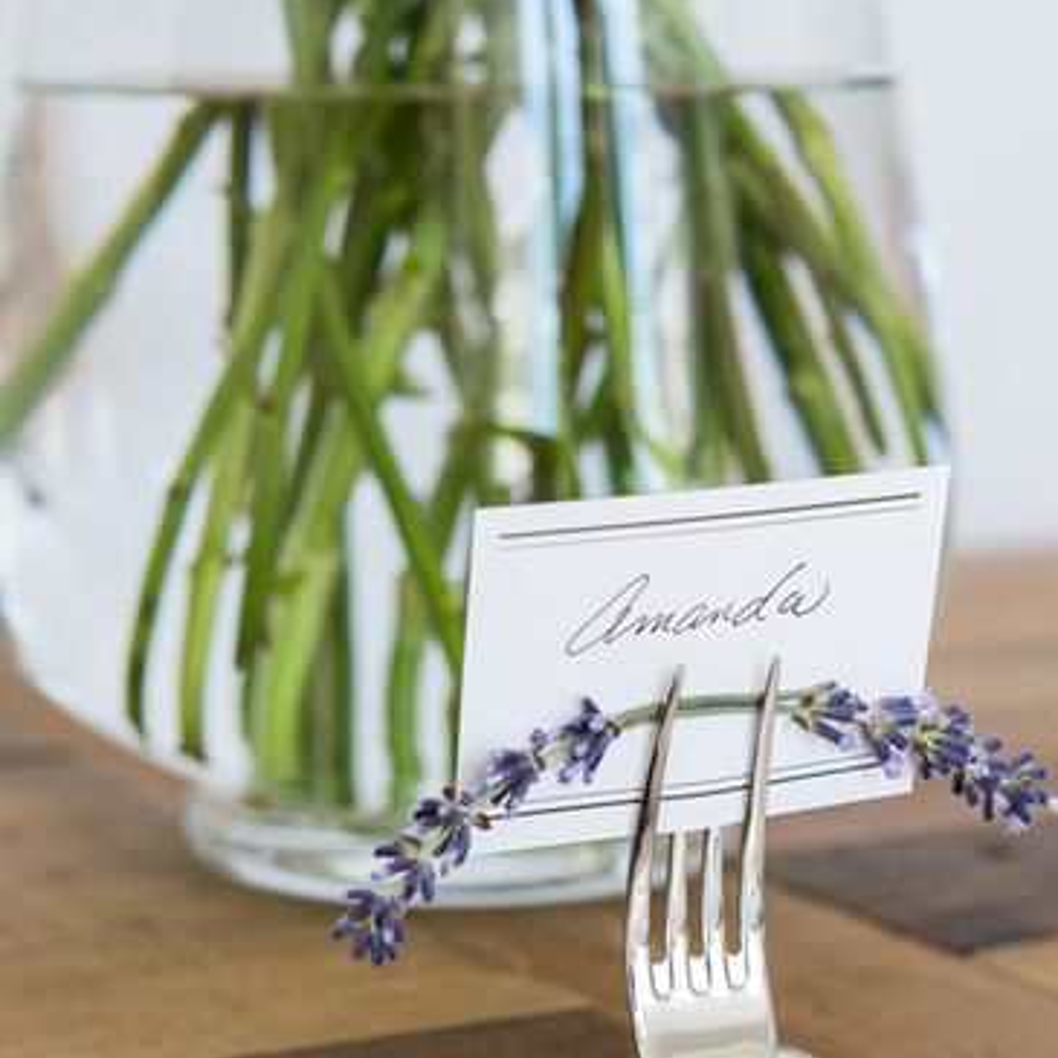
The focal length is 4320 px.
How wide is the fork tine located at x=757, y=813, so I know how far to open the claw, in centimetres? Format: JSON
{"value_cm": 0.4}

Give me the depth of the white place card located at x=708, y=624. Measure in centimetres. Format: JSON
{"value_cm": 76.2}

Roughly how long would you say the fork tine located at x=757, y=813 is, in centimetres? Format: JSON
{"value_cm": 5.2}

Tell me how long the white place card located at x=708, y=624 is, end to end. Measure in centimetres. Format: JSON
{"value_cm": 8.6}

